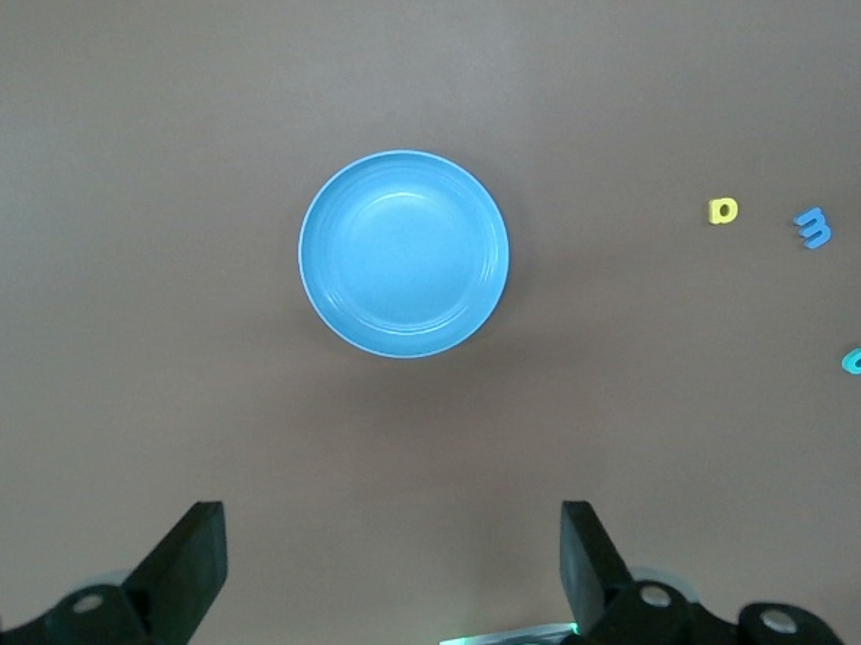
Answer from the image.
Tell me the distance between the camera and the blue plate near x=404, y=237. Use millimeters. No need to be exact.
546 millimeters.
What vertical offset, in the gripper frame, lies between the blue plate and the gripper's approach axis? Use millimeters. No need to be exact.
87 millimeters up.
